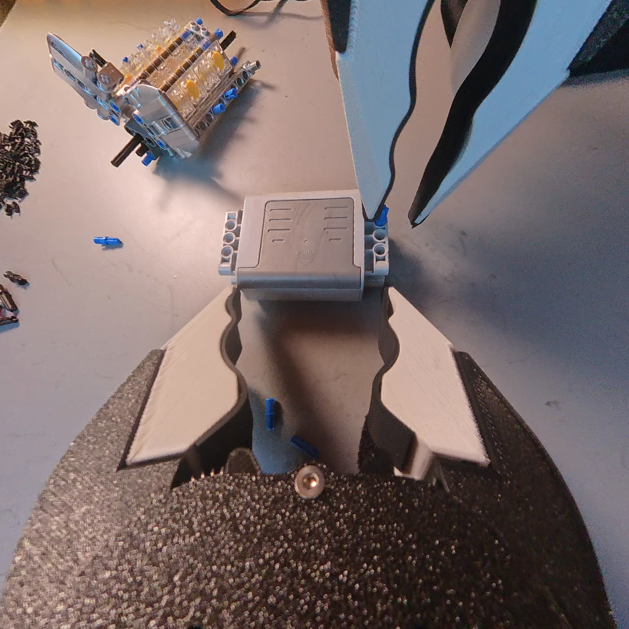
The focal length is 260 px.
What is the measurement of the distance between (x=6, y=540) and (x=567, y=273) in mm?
338

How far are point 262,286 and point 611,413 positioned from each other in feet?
0.585

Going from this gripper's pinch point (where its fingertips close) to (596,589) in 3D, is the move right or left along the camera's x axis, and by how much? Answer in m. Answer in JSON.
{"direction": "right", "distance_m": 0.046}

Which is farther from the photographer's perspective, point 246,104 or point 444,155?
point 246,104

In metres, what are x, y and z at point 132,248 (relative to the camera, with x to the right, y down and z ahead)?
(-0.126, -0.046, 0.183)

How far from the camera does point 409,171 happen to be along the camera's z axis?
6.76 inches

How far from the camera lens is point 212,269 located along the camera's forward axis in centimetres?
17.2

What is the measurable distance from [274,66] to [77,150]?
6.80 inches

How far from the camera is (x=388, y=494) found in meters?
0.050

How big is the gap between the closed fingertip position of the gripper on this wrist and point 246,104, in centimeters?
16.5

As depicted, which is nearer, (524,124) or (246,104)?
(524,124)

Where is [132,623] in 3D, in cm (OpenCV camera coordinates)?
(-2.5, 4.3, 3.7)

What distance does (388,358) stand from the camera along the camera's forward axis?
104 mm

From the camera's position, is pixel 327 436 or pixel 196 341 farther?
pixel 327 436

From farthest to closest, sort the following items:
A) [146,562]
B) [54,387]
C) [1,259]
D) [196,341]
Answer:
[1,259], [54,387], [196,341], [146,562]

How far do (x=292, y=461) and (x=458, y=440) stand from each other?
0.322ft

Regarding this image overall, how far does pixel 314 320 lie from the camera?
15.5 centimetres

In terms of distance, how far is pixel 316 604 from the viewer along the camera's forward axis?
38mm

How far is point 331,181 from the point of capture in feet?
0.581

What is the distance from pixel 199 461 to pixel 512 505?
6.7cm

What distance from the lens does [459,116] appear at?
0.093m

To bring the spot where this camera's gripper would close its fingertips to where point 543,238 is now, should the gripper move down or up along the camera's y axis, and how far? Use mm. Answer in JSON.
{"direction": "up", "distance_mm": 29}

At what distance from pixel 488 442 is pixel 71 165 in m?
0.314

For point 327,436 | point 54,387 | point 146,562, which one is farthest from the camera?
point 54,387

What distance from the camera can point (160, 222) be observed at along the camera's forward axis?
0.186 m

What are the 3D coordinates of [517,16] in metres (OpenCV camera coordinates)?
(0.055, -0.082, 0.072)

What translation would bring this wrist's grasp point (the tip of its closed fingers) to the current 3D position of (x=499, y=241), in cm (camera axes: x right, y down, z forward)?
(10.7, -2.8, 0.0)
